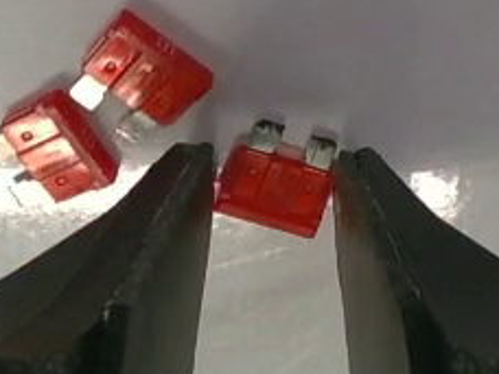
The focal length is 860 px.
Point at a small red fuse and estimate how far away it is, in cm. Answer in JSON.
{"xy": [274, 184], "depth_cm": 14.7}
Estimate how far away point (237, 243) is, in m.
0.160
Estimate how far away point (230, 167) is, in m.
0.147
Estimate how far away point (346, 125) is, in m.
0.150
